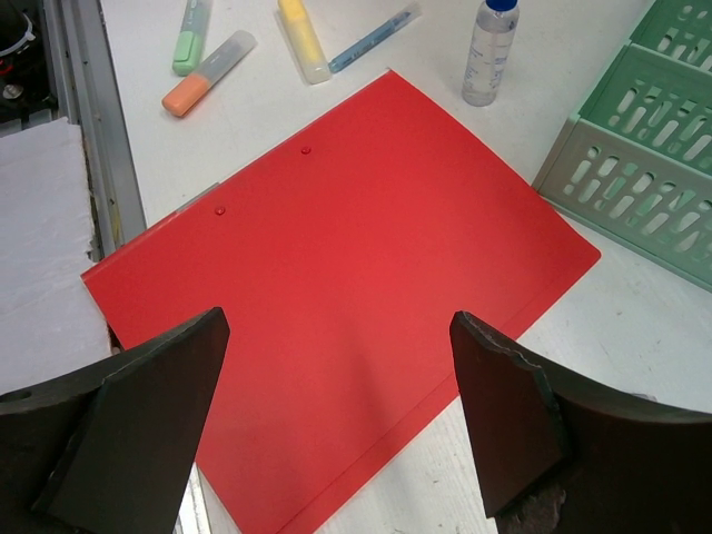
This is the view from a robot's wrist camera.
> Given the surface at (251, 40) and the surface at (367, 119), return the one closer to the camera.
The surface at (367, 119), it seems.
> Which is closer: the surface at (244, 446), the surface at (95, 165)?
The closer one is the surface at (244, 446).
> Between the surface at (501, 25) and the surface at (661, 497), which is further from where the shot was taken?
The surface at (501, 25) is further.
> What is the depth value of the surface at (536, 289)? Roughly is fine.
It's roughly 13 inches from the lens.
> Checking: how far is the surface at (501, 25) from the surface at (244, 446)? Roughly is fine.
It comes to 14 inches.
> Taking depth into account, what's the distance between the surface at (251, 40) and the surface at (367, 119)? Roughly is fine.
Straight line: 7 inches.
